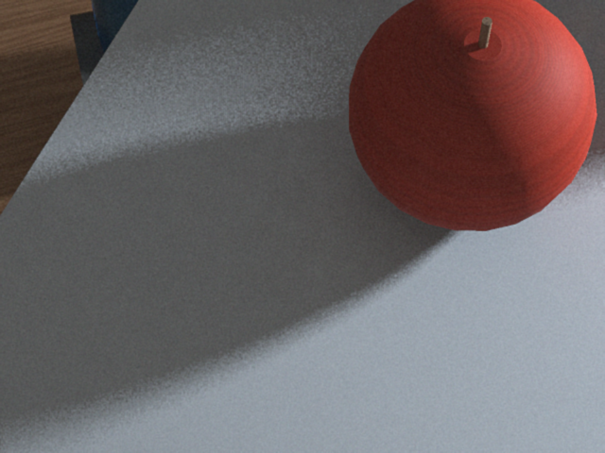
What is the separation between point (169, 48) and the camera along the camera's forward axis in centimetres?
46.0

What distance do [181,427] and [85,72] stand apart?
0.672 meters

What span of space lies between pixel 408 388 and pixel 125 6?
608 millimetres

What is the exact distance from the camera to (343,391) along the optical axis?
409 mm

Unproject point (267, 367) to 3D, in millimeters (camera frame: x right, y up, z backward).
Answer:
(-9, -38, -412)

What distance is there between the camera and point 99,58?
41.25 inches

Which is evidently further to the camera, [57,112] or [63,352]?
[57,112]

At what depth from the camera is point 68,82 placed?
121.6cm

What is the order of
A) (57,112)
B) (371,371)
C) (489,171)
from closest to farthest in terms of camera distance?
(489,171) → (371,371) → (57,112)

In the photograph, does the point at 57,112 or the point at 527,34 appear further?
the point at 57,112

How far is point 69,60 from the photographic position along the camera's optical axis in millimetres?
1226

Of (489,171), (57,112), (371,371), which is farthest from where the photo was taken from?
(57,112)

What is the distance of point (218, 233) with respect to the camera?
16.97 inches

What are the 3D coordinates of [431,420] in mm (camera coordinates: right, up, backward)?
(34, -51, -405)

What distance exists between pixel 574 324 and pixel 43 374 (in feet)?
0.473

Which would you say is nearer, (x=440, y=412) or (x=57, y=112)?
(x=440, y=412)

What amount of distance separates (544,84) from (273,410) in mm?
111

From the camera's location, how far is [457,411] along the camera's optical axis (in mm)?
406

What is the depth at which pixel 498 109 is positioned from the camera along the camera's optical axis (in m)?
0.382

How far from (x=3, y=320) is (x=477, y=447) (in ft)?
0.436

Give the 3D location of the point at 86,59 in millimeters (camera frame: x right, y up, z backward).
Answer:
(-148, 114, -1047)

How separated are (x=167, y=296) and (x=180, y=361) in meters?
0.020

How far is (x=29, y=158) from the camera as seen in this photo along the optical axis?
3.885 ft
